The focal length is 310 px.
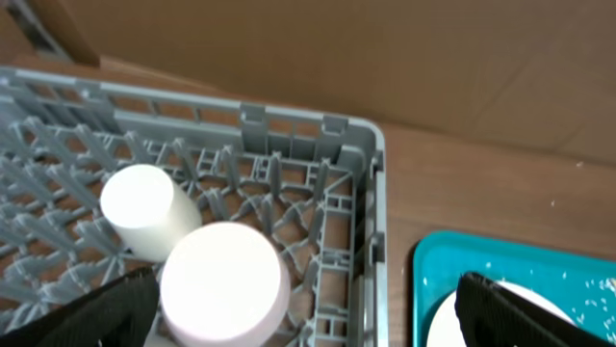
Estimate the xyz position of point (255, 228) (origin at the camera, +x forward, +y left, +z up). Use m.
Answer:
(0.379, 0.064, -0.066)

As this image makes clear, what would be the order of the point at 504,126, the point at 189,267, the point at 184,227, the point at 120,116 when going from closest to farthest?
the point at 189,267
the point at 184,227
the point at 120,116
the point at 504,126

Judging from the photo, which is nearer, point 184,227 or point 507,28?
point 184,227

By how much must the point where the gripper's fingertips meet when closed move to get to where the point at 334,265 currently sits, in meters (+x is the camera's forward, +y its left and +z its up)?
(0.255, -0.030, -0.068)

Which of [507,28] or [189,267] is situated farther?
[507,28]

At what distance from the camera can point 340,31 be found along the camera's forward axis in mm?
391

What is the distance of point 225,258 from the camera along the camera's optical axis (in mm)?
268

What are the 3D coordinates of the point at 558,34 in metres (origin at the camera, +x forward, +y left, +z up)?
(0.342, -0.276, 0.154)

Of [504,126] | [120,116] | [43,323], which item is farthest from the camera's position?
[504,126]

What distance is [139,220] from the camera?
0.823 ft

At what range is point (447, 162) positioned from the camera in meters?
0.471

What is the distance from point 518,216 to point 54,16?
76.1cm

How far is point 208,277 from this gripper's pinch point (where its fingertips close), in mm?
190

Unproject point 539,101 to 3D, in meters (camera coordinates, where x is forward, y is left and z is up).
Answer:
(0.419, -0.313, 0.098)

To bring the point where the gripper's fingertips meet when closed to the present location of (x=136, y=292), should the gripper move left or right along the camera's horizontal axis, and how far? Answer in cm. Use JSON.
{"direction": "left", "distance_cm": 4.6}

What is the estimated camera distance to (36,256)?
0.339 m

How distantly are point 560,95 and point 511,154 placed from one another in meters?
0.112

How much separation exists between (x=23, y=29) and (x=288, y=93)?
46.2 centimetres

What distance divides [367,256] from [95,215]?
1.027 feet

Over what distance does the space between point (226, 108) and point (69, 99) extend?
0.209m

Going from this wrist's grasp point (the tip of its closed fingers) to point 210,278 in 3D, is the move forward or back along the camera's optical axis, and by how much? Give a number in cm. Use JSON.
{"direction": "forward", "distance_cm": 16.3}

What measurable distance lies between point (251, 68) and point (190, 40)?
97 millimetres

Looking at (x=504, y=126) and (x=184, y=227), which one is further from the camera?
(x=504, y=126)

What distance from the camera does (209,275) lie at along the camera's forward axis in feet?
0.850

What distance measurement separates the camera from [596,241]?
0.419 m

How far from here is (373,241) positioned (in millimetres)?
296

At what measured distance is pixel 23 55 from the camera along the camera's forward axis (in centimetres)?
53.0
